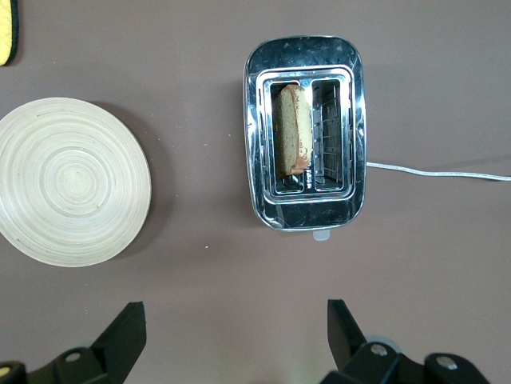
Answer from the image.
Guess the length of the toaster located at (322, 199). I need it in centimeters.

around 24.3 centimeters

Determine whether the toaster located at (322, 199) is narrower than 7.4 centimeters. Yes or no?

no

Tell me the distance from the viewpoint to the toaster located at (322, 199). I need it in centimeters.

around 40.1 centimeters

